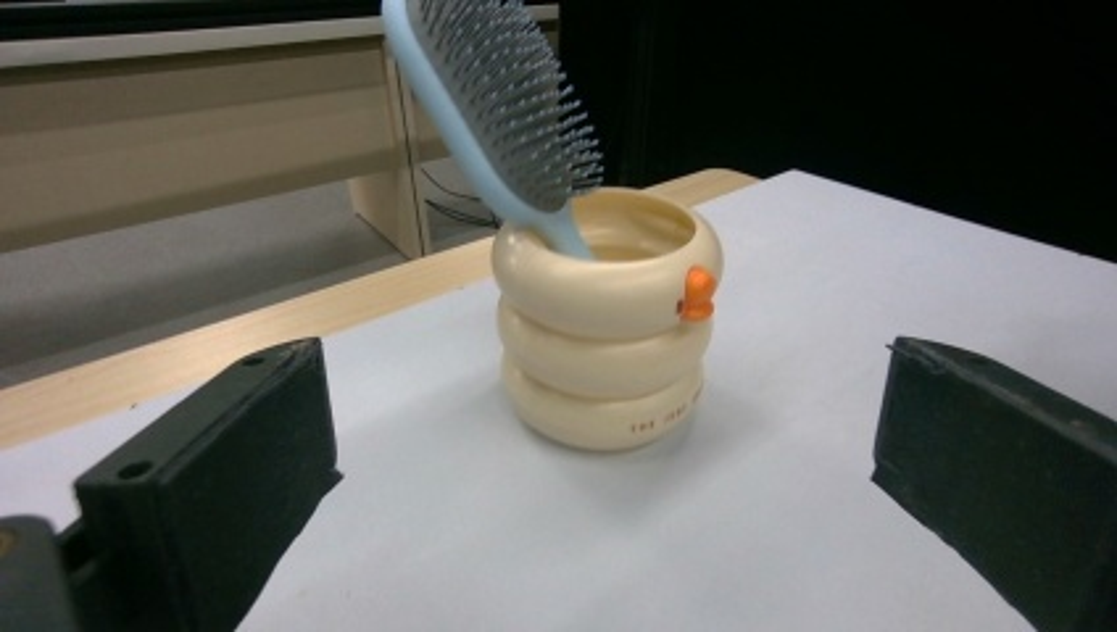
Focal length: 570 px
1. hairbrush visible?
Yes
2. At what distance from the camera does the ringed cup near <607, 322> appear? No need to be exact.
23 cm
